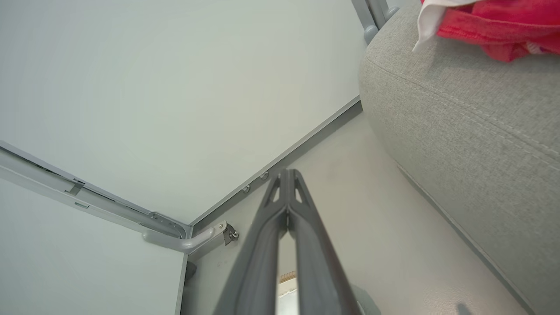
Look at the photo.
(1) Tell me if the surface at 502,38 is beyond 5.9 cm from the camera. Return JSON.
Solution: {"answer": true}
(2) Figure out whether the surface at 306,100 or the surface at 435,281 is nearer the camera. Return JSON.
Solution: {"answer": "surface at 435,281"}
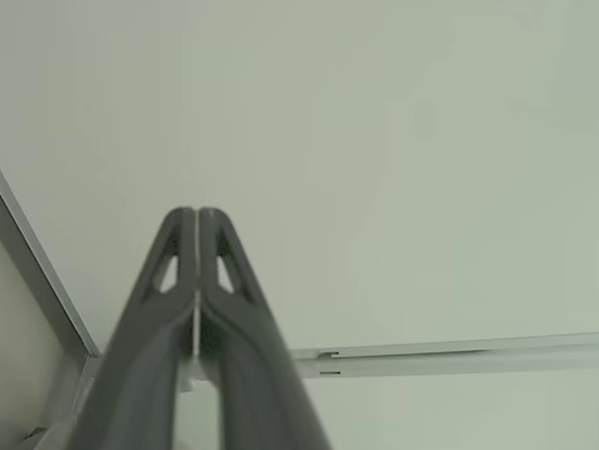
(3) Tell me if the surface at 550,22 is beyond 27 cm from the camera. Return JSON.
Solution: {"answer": true}
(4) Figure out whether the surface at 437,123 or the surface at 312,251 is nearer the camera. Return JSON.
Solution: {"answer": "surface at 437,123"}
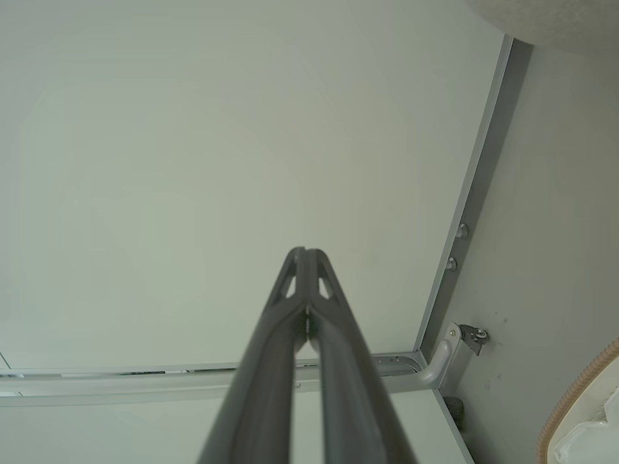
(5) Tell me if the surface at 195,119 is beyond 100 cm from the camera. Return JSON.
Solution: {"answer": false}
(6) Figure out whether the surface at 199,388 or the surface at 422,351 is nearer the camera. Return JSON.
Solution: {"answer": "surface at 199,388"}
